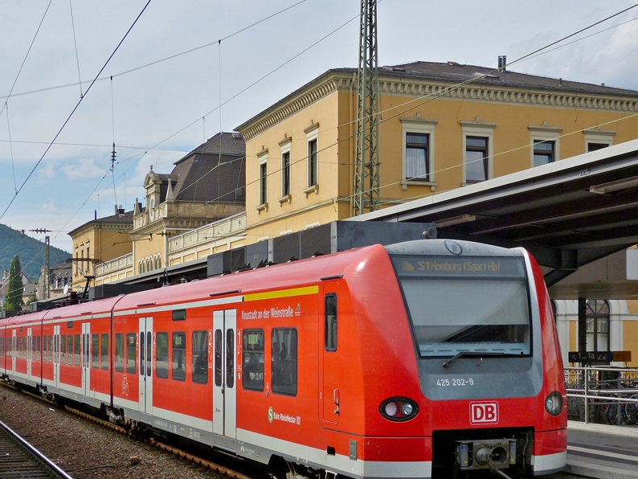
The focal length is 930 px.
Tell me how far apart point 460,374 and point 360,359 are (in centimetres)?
96

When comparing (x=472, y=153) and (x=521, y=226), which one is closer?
(x=521, y=226)

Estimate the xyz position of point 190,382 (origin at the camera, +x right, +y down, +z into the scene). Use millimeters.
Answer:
(-1915, 2144, 13886)

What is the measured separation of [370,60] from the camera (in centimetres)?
2521

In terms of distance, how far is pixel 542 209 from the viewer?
14.1 metres

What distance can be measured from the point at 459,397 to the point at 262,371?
3175 millimetres

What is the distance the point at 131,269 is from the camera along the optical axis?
68102mm

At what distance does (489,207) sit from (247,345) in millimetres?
4380

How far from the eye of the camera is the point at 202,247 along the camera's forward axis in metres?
49.6

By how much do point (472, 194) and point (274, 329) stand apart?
4.22 meters

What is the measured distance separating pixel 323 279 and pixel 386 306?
1019mm

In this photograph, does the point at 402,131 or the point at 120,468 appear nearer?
the point at 120,468

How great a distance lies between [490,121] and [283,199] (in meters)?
9.11

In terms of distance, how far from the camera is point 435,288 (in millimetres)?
9016

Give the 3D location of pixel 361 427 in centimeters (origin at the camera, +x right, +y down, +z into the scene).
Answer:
(39, 171, 840)

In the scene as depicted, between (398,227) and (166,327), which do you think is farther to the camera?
(166,327)

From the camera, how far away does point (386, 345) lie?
8472mm

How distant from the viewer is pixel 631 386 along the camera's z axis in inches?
735

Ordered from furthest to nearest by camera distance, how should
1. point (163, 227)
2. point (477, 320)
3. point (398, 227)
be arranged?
1. point (163, 227)
2. point (398, 227)
3. point (477, 320)

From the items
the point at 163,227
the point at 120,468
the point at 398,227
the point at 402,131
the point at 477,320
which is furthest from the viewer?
the point at 163,227

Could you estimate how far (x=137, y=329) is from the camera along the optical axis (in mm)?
17387

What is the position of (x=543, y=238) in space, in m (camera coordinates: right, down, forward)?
(3.74, -0.02, 15.41)

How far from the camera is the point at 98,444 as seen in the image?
17265 millimetres
